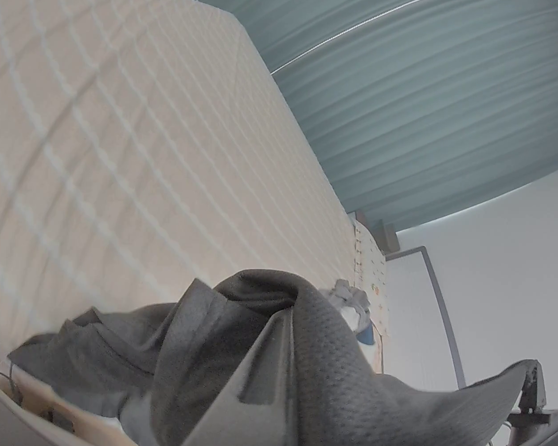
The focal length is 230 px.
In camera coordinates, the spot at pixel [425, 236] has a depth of 67.5 in.
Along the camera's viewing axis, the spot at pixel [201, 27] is 26.1 in out.
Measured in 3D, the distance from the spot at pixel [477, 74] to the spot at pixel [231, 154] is 69.2 in.
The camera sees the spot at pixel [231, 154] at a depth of 24.6 in.
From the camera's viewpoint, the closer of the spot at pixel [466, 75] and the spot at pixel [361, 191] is the spot at pixel [466, 75].
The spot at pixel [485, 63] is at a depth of 38.4 in.
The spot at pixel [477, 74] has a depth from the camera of 40.9 in.
